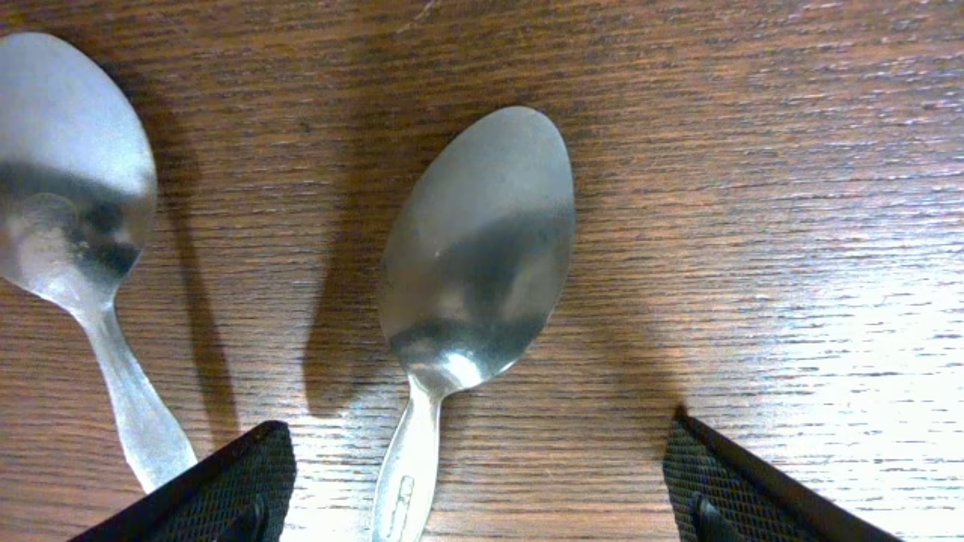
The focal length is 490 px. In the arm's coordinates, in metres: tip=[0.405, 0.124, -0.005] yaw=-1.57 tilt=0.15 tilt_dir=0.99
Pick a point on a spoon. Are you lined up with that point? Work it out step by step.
Spoon: at (479, 238)
Spot straight below the gripper: (481, 426)
Gap right in the image ≈ 0.001 m
Gap up in the image ≈ 0.044 m
Image right, in the arm's axes = (cos(yaw), sin(yaw)) = (cos(-1.57), sin(-1.57)) = (0.001, -1.000)
Image up, in the arm's axes = (-sin(yaw), cos(yaw)) = (1.000, 0.001)
Move = gap right · image right + gap up · image up = 0.001 · (0.001, -1.000) + 0.044 · (1.000, 0.001) = (0.044, -0.001) m
Goal = tip + move = (0.405, 0.124) + (0.044, -0.001) = (0.449, 0.123) m
Distance to move = √(0.044² + (-0.001)²) = 0.044 m
Lined up (within 0.02 m)? 0.044 ≥ 0.02, so no
